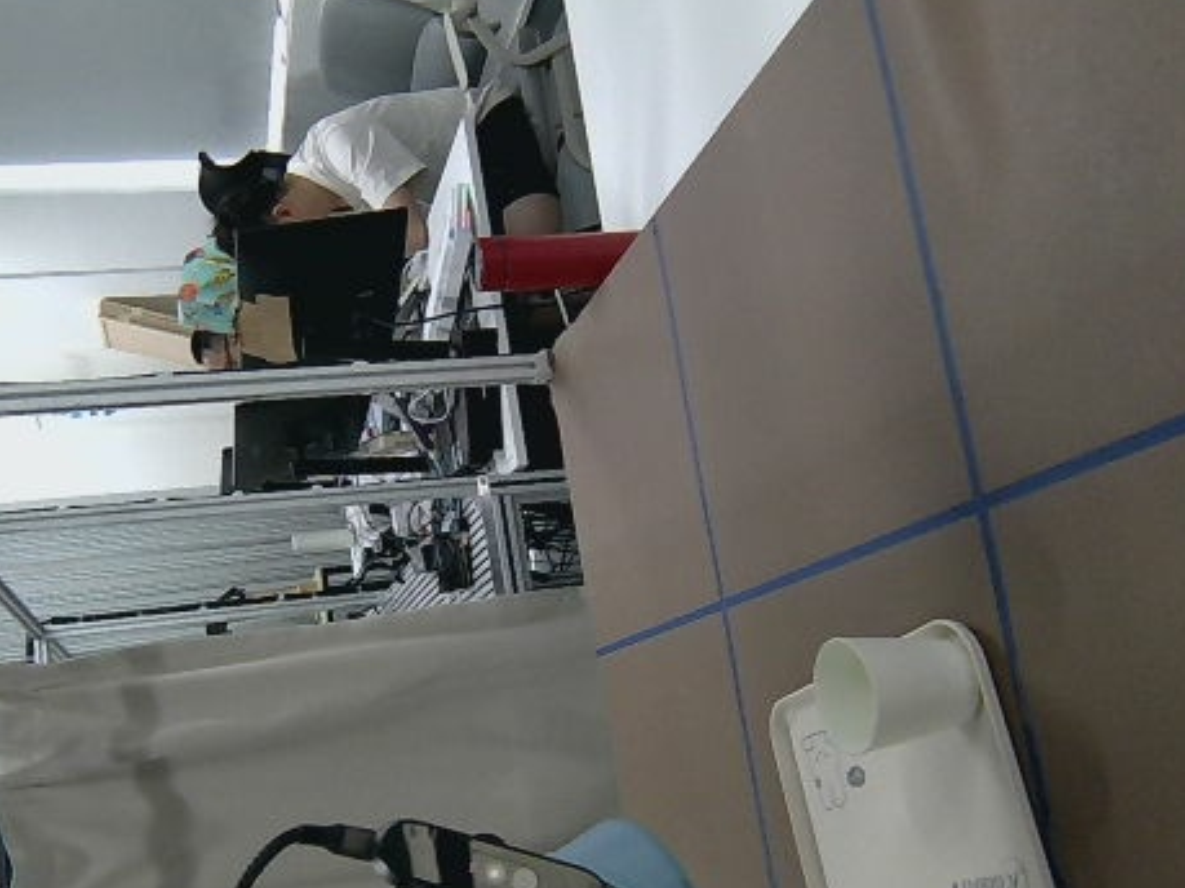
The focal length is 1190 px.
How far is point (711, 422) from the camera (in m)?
1.122
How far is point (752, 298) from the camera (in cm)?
101.7
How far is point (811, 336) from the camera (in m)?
0.930
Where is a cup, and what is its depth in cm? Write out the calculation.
Location: (889, 690)
Edge pixels: (817, 696), (980, 691)
Apparent span = √((980 − 817)² + (696 − 691)²) = 163 px
Real span ≈ 10.1 cm
Depth = focal length × real span / apparent span = 1190 × 10.1 / 163 = 73.7 cm
